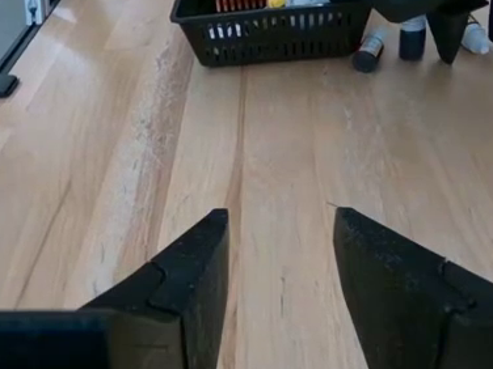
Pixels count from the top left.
1. Would a 20 in advance of the TCP along its approach vector fall short of the black basket at pixel x=241, y=33?
no
2. For the fingers to point straight at the black basket at pixel x=241, y=33, how much horizontal and vertical travel is needed?
left by 0.4 in / up by 1.0 in
